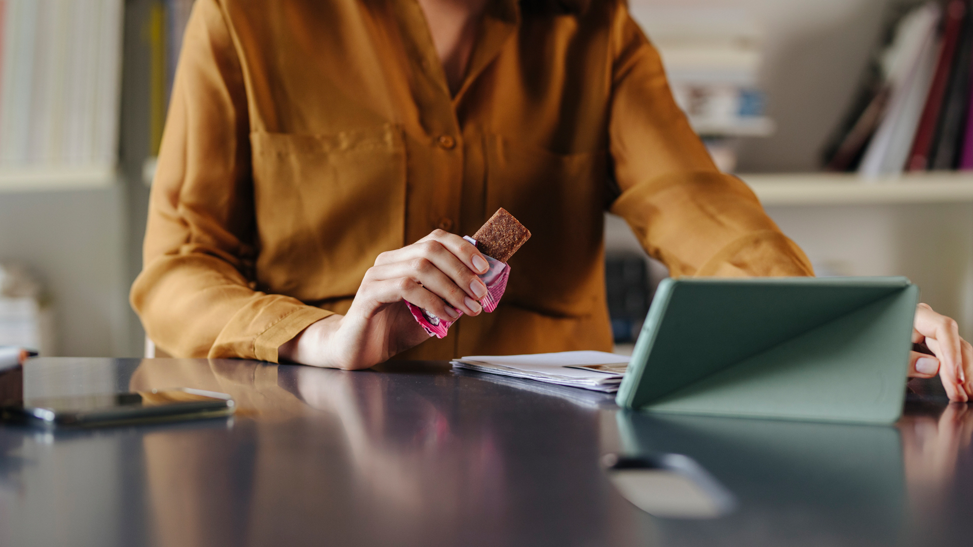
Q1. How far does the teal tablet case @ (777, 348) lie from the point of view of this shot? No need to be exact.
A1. 0.86 metres

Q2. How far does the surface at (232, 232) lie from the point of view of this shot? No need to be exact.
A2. 1.39 metres

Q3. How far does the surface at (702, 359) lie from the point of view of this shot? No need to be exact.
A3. 0.84 metres

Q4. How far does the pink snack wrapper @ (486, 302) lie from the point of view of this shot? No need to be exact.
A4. 1.01 metres

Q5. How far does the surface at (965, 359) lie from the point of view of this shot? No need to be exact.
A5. 0.94 metres

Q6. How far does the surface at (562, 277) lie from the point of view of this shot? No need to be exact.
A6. 1.49 metres

